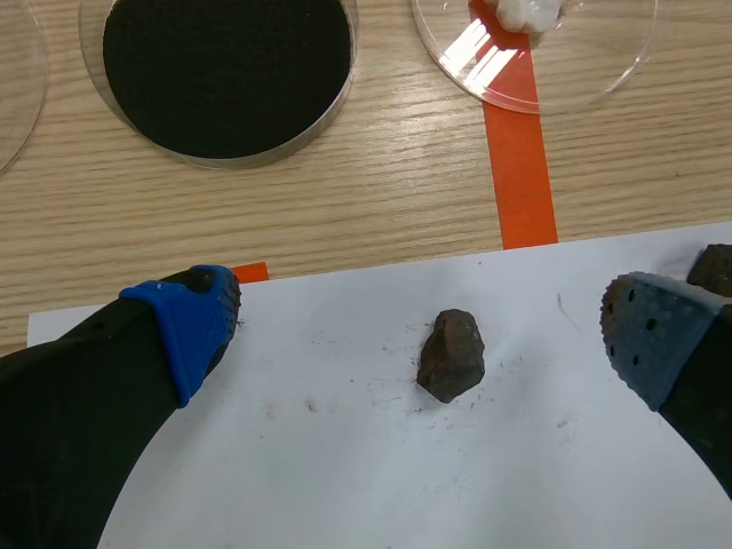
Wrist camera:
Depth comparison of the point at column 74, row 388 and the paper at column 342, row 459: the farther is the paper at column 342, row 459.
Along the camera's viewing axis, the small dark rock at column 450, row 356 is 13.5 cm out.
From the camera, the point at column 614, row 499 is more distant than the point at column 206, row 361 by 5.6 cm.
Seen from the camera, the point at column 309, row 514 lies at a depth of 15.2 cm.
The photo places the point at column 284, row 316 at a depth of 15.4 cm.
